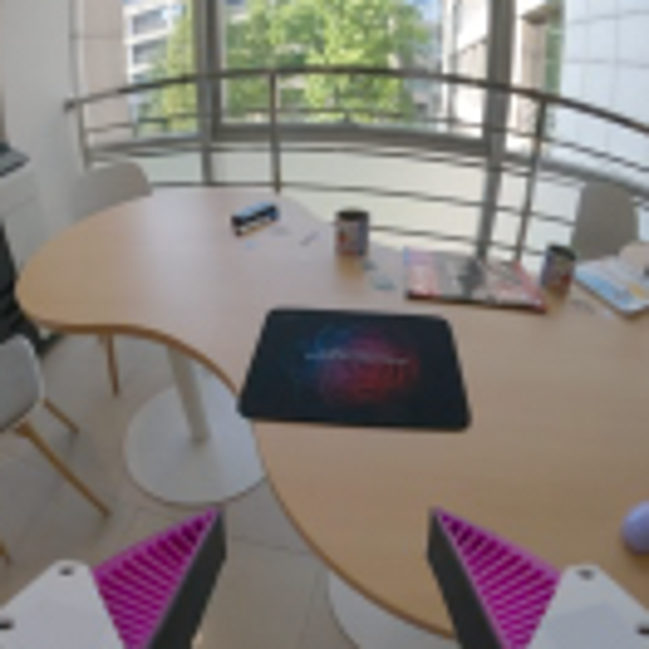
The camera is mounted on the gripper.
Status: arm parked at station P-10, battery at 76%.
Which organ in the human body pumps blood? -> The heart
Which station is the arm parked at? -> Station P-10
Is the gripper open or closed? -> It is open.
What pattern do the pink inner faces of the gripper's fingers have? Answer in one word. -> Ridged
What distance separates the pale wooden desk located at x=218, y=302 from the camera (inches)? Leave out the unit. -> 29.4
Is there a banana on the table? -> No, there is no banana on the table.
Tell me the distance from the camera to the dark mat located at x=361, y=371. I need it in inches. Leave out the unit. -> 23.4
